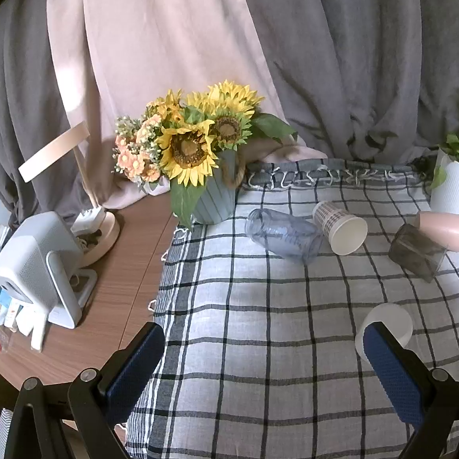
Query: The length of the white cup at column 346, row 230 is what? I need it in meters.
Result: Roughly 0.102m.
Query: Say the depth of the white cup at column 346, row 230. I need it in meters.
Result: The white cup at column 346, row 230 sits about 0.377m away.
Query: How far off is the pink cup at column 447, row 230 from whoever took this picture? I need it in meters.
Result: About 0.350m.
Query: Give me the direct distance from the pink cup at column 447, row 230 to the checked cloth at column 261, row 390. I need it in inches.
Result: They're about 16.2in apart.
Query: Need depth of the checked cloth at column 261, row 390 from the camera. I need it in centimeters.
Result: 26.9cm.
